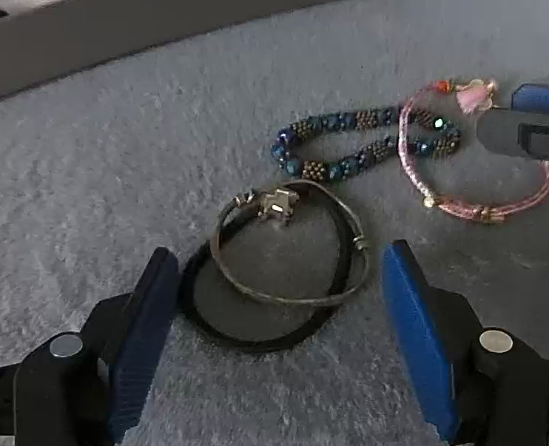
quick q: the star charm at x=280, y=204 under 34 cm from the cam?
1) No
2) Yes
2)
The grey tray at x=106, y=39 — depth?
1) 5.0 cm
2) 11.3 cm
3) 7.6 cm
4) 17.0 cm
4)
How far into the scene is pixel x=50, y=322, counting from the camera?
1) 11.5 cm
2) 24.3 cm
1)
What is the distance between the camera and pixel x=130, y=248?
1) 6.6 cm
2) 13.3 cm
2)
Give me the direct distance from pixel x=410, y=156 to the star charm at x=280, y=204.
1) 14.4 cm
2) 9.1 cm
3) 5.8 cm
3)
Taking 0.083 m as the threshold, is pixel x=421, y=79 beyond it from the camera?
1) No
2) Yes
2)
